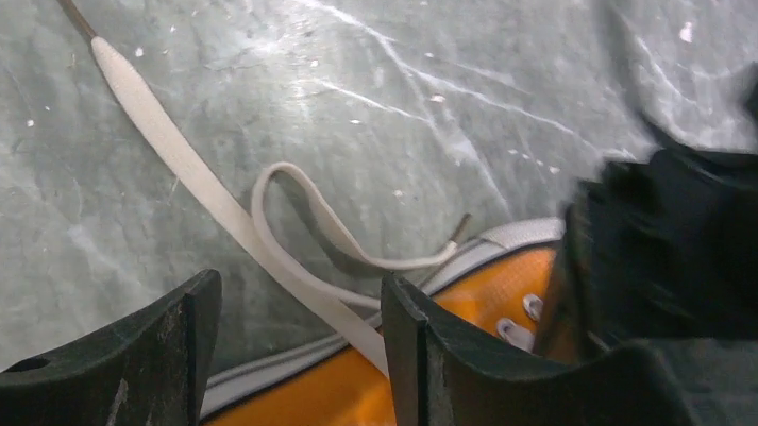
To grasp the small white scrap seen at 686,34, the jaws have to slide right.
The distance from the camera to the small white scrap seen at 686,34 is 28 cm.
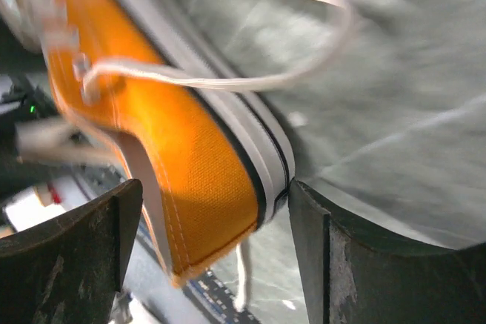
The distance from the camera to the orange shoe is 14 cm.
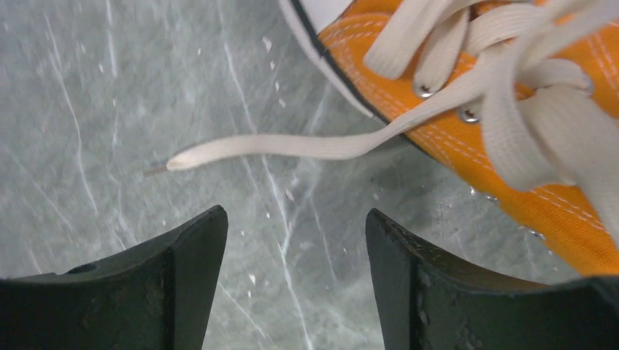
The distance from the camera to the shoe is 9 cm.
